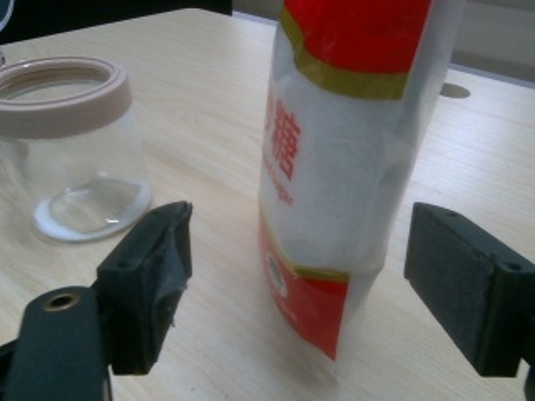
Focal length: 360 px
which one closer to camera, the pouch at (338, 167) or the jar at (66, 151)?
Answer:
the pouch
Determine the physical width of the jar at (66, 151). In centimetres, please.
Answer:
~7.3 centimeters
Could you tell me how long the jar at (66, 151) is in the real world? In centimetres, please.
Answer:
~11.6 centimeters
